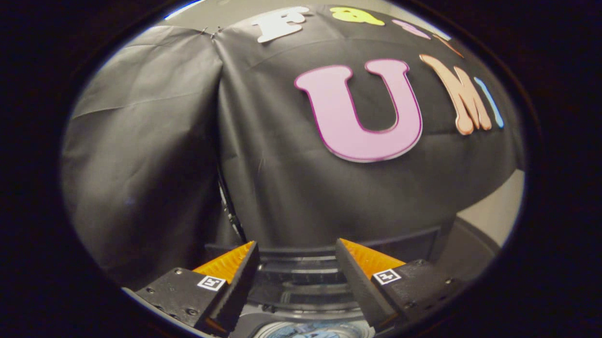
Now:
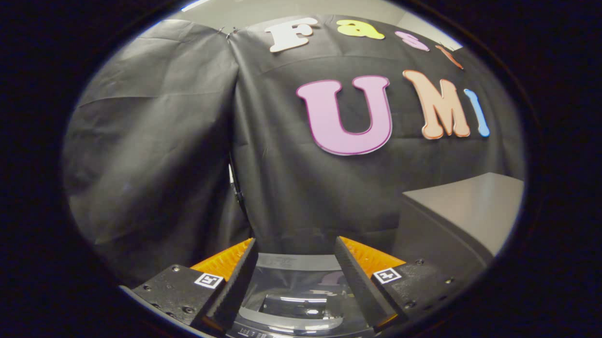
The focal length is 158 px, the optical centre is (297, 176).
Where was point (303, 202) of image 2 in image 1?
[314, 225]
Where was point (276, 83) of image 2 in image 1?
[268, 77]
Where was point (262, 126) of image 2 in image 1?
[255, 129]
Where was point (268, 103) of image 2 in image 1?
[261, 100]
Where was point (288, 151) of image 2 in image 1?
[290, 160]
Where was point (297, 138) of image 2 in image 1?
[301, 141]
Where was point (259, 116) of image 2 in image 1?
[252, 116]
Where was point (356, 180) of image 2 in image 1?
[383, 194]
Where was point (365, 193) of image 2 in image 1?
[394, 210]
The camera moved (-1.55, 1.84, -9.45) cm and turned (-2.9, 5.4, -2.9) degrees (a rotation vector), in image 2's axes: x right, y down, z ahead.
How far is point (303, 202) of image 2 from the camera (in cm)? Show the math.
Same point in image 1: (314, 225)
Lens distortion: too large to triangulate
Estimated depth ≈ 37.8 cm
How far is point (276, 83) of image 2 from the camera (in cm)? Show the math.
Same point in image 1: (268, 77)
Lens distortion: too large to triangulate
Estimated depth ≈ 35.7 cm
